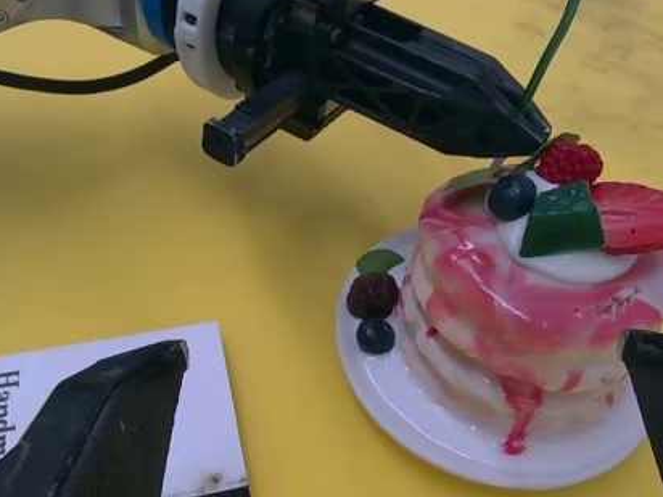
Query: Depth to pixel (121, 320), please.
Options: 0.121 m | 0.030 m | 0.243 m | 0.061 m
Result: 0.243 m
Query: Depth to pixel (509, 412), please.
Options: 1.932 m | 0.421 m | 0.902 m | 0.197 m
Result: 0.197 m
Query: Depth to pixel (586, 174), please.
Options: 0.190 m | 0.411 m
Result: 0.190 m
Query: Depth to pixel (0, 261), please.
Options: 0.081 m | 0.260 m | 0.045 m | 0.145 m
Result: 0.260 m
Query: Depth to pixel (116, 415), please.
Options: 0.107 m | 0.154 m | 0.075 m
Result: 0.075 m
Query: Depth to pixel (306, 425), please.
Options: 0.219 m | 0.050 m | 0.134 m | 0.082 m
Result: 0.219 m
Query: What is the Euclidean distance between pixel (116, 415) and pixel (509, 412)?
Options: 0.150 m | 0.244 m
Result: 0.150 m
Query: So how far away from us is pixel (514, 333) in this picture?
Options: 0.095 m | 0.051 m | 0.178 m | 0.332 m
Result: 0.178 m
